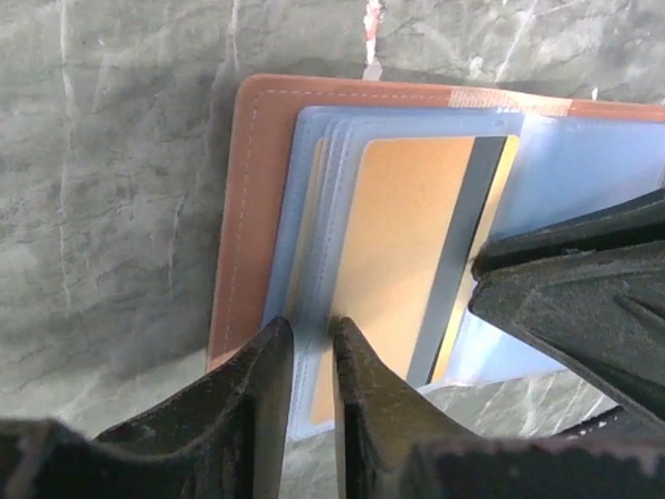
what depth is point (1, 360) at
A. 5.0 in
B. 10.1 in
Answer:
A. 5.0 in
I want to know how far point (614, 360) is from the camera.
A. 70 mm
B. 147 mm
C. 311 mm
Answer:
B. 147 mm
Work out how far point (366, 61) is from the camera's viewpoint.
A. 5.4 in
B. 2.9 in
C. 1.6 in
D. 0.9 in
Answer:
A. 5.4 in
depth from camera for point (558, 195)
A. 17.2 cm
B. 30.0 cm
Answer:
A. 17.2 cm
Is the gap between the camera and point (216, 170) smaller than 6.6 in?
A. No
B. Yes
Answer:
B. Yes
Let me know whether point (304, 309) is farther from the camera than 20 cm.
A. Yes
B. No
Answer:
B. No
